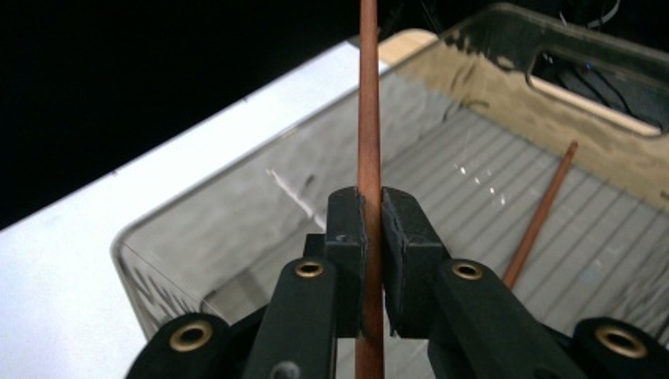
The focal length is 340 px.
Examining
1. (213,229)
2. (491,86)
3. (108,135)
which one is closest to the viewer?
(213,229)

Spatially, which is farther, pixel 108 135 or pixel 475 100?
pixel 108 135

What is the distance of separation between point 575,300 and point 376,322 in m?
0.15

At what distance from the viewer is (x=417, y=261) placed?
0.231ft

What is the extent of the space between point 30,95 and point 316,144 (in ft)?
0.94

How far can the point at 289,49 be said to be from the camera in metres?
0.44

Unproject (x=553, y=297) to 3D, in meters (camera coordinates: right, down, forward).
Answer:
(0.114, 0.056, 0.178)

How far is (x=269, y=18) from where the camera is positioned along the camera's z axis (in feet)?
1.33

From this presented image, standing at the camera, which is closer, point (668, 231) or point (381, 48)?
point (668, 231)

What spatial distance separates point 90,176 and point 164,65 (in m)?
0.14

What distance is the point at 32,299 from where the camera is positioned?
0.21 metres

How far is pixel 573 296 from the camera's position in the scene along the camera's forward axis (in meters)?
0.18

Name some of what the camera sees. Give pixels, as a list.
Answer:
- thin reddish-brown chopstick (366, 111)

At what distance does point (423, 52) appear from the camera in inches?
8.18

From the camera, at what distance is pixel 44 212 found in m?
0.26

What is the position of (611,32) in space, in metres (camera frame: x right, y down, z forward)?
(0.942, -0.535, 1.158)

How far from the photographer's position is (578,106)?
22.4 cm

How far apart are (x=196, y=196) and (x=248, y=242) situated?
52mm
